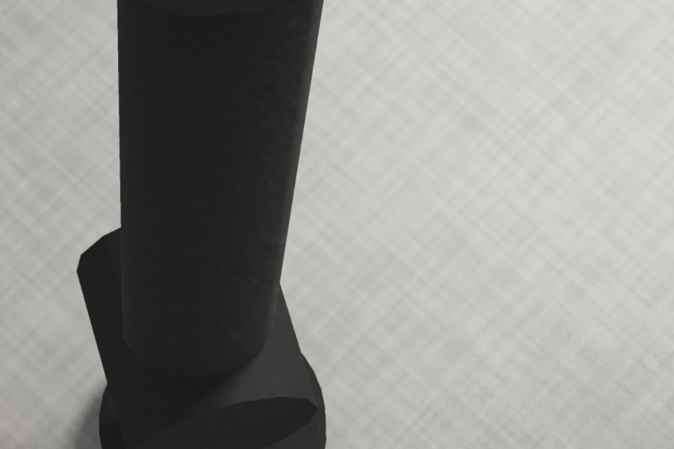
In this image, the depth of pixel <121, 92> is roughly 2.8 ft.
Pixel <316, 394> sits 4.2 ft from the camera.
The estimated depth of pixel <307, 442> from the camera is 4.1 ft.
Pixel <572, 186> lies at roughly 4.4 ft from the camera.
